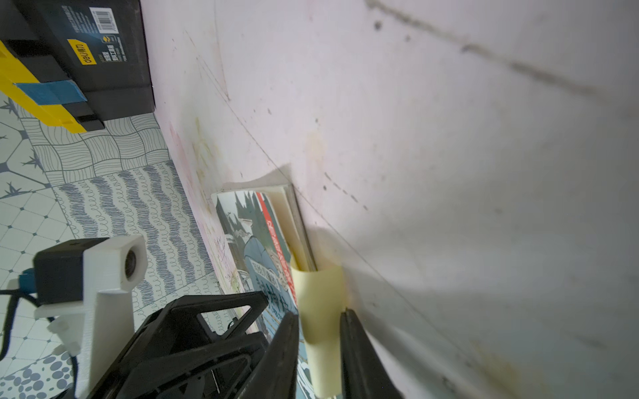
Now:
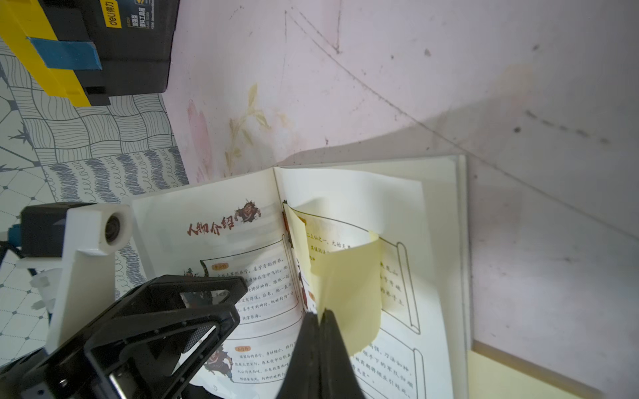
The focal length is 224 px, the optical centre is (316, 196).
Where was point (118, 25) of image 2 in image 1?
[93, 62]
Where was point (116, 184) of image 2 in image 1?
[119, 199]
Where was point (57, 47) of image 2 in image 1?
[41, 87]
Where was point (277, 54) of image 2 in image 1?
[201, 92]
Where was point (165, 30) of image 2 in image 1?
[139, 60]
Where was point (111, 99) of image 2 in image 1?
[106, 122]
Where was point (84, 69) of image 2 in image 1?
[70, 102]
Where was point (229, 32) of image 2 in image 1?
[175, 68]
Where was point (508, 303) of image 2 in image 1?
hidden
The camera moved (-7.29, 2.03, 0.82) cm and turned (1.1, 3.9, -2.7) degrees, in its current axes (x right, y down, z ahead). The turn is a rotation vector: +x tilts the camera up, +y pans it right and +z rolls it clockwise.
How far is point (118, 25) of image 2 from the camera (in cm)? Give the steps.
In image 1: (93, 62)
Lens distortion: small, but non-square pixels can throw off triangulation
Depth ≈ 28.9 cm
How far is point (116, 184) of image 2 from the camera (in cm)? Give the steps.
In image 1: (119, 199)
Lens distortion: small
With the camera's turn undone = (119, 199) rotated by (-1.1, -3.9, 2.7) degrees = (90, 193)
Shift in x = 90 - 116 = -26 px
Pixels from centre = 90 - 316 = -226 px
Depth = (focal length · move right - pixels from centre · move ahead) / shift = (224 · (-7.29) - (-226) · 0.82) / (-26) = (-1632.96 - (-185.32)) / (-26) = -1447.64 / (-26) = 55.7 cm
